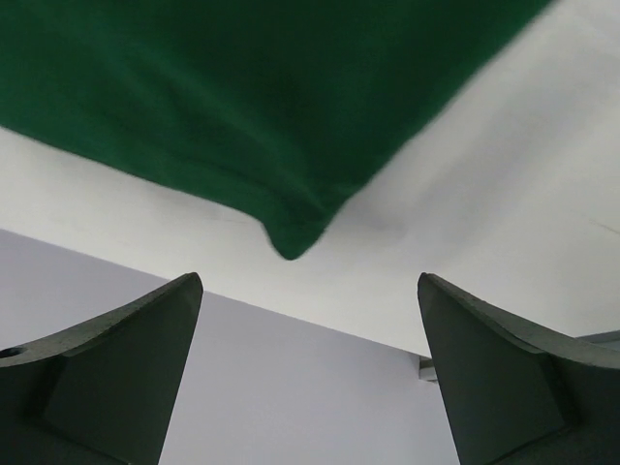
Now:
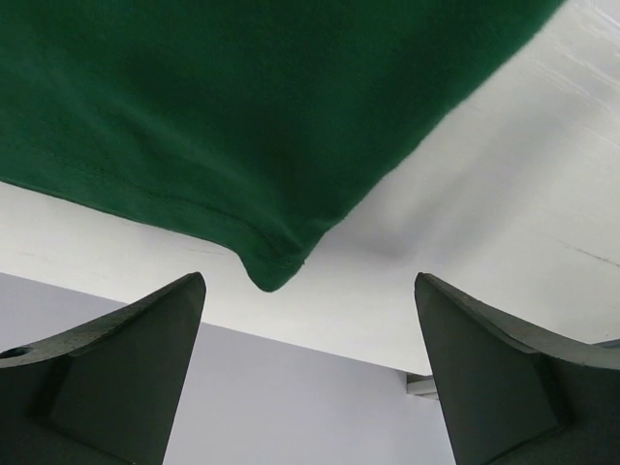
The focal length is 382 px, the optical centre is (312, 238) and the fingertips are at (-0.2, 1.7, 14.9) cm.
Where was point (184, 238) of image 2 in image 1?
[208, 205]
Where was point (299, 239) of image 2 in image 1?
[322, 204]
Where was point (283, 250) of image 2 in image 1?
[305, 217]
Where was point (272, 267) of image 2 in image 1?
[294, 235]
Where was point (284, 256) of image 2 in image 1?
[305, 223]
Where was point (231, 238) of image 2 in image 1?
[254, 205]
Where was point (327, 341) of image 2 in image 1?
[341, 318]
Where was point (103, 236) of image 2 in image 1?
[129, 202]
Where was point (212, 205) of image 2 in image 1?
[238, 170]
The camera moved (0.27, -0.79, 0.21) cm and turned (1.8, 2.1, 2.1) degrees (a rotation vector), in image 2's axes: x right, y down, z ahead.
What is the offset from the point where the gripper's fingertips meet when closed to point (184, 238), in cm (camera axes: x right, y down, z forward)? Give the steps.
Match in image 1: (208, 205)
Lens distortion: small
With the camera's turn undone = (208, 205) rotated by (-1.8, -2.1, -2.1) degrees = (192, 221)
Shift in y = 221 - 238 = -17 px
Pixels from centre = 221 - 238 = -17 px
Depth = (focal length * move down - pixels from centre * move ahead) / shift = (382 * (-0.79) - (-17) * 0.21) / (-17) = (-301.78 - (-3.57)) / (-17) = -298.21 / (-17) = 17.5 cm
Right of the camera = (x - centre x) * depth / focal length = (184 - 312) * 17.5 / 382 = -5.9 cm
Down from the camera = (y - centre y) * depth / focal length = (238 - 238) * 17.5 / 382 = 0.0 cm
From the fingertips = (right, down, depth) - fingertips = (-5.9, 0.0, 17.5) - (-0.2, 1.7, 14.9) = (-5.7, -1.7, 2.6) cm
If I closed now, would that point be between the fingertips? no
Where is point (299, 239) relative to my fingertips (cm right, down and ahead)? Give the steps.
Match in image 1: (322, 204)
Lens distortion: small
With the camera's turn undone = (322, 204) rotated by (-1.8, -2.1, -2.1) degrees = (307, 216)
Shift in y = 216 - 239 = -23 px
Pixels from centre = 216 - 238 = -22 px
Depth = (focal length * move down - pixels from centre * move ahead) / shift = (382 * (-0.79) - (-22) * 0.21) / (-23) = (-301.78 - (-4.62)) / (-23) = -297.16 / (-23) = 12.9 cm
Right of the camera = (x - centre x) * depth / focal length = (299 - 312) * 12.9 / 382 = -0.4 cm
Down from the camera = (y - centre y) * depth / focal length = (239 - 238) * 12.9 / 382 = 0.0 cm
From the fingertips = (right, down, depth) - fingertips = (-0.4, 0.0, 12.9) - (-0.2, 1.7, 14.9) = (-0.2, -1.7, -2.0) cm
If I closed now, would that point be between the fingertips? no
